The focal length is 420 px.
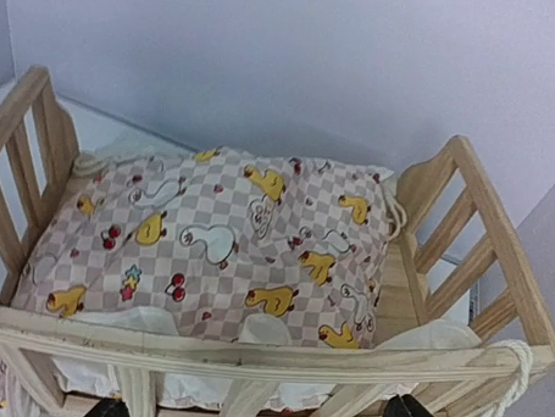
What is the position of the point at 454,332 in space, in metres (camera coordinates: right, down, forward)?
(0.148, 0.103, 0.320)

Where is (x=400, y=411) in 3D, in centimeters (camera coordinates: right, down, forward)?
(3.0, 4.9, 9.0)

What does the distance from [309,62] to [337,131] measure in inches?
5.13

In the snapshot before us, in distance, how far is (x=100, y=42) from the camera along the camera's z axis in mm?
740

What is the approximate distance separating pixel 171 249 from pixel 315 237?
0.159m

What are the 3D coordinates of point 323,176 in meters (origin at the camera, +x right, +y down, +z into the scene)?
(0.056, -0.039, 0.505)

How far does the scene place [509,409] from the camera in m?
0.491

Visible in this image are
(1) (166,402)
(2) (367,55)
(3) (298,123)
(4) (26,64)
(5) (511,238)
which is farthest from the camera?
(4) (26,64)

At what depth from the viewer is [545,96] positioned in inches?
21.21

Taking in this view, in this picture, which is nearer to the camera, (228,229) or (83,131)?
(228,229)

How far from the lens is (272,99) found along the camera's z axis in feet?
2.333

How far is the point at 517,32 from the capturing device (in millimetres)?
498

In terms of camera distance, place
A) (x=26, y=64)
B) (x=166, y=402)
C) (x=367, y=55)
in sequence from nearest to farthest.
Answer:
(x=166, y=402), (x=367, y=55), (x=26, y=64)

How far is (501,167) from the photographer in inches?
25.30

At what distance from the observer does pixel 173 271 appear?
364 mm

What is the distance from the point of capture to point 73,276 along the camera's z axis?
1.199 feet

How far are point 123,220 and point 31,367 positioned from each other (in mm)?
180

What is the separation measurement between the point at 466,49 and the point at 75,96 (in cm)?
80.2

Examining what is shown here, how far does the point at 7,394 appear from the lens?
31.2cm

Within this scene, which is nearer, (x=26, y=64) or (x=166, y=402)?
(x=166, y=402)

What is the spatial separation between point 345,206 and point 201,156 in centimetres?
17.9

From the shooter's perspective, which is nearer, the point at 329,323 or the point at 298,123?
the point at 329,323

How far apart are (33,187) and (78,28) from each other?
1.578 ft
